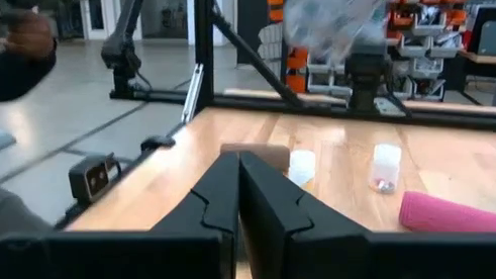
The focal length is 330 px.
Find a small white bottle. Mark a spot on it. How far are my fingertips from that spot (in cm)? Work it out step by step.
Where the fingertips would meet: pixel (235, 163), depth ≈ 10.9 cm
Small white bottle: pixel (387, 155), depth ≈ 43.9 cm
Ahead = object depth - fingertip depth = 43.9 - 10.9 = 33.0 cm
Right of the fingertips ≈ 23.7 cm
Down from the fingertips ≈ 4.6 cm
Straight-line distance = √(ahead² + right² + down²) = √(33.0² + 23.7² + 4.6²) = 40.9 cm
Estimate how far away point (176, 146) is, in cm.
60.5
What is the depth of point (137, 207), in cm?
42.7
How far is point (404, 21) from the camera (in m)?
1.97
